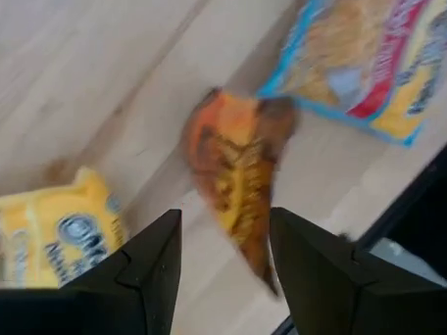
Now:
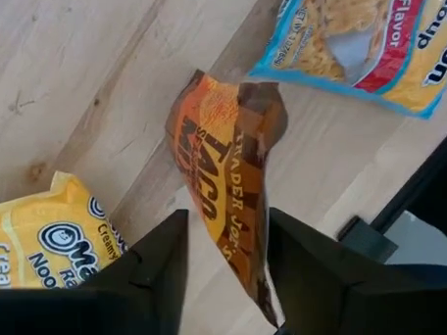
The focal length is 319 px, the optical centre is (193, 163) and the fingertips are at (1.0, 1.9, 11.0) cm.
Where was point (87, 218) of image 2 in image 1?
[103, 212]
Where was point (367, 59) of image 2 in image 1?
[356, 90]
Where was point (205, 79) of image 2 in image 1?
[222, 94]
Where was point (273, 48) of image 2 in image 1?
[277, 74]
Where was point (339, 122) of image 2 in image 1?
[332, 145]
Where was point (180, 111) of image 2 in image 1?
[198, 120]
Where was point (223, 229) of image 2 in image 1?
[235, 216]
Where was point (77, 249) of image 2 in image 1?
[91, 241]
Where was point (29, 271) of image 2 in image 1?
[44, 260]
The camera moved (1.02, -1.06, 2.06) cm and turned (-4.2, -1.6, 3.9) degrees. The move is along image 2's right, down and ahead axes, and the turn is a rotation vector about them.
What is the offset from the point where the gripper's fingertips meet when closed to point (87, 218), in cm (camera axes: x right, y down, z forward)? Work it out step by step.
Same point in image 1: (103, 212)
Lens distortion: small
Without the rotation = (103, 212) rotated by (4.2, 1.6, -3.9) degrees = (116, 194)
Parallax in x = 116 - 87 = 29 px
Pixels from centre = 116 - 193 = -77 px
Depth = (focal length * move right - pixels from centre * move ahead) / parallax = (319 * 1.02 - (-77) * 2.06) / 29 = (325.38 - (-158.62)) / 29 = 484 / 29 = 16.7 cm
Right of the camera = (x - centre x) * depth / focal length = (87 - 193) * 16.7 / 319 = -5.5 cm
Down from the camera = (y - centre y) * depth / focal length = (218 - 163) * 16.7 / 319 = 2.9 cm
Offset = (right, down, depth) - fingertips = (-5.5, 2.9, 16.7) - (1.0, 1.9, 11.0) = (-6.5, 1.0, 5.7) cm
Between the fingers? no
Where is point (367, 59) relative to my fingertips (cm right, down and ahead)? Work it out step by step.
Same point in image 1: (356, 90)
Lens distortion: small
Without the rotation = (356, 90) rotated by (4.2, 1.6, -3.9) degrees = (365, 52)
Parallax in y = 52 - 59 = -7 px, too small to triangulate
Depth: about 16.9 cm
Right of the camera = (x - centre x) * depth / focal length = (367 - 193) * 16.9 / 319 = 9.2 cm
Down from the camera = (y - centre y) * depth / focal length = (59 - 163) * 16.9 / 319 = -5.5 cm
Offset = (right, down, depth) - fingertips = (9.2, -5.5, 16.9) - (1.0, 1.9, 11.0) = (8.2, -7.4, 5.9) cm
Between the fingers? no
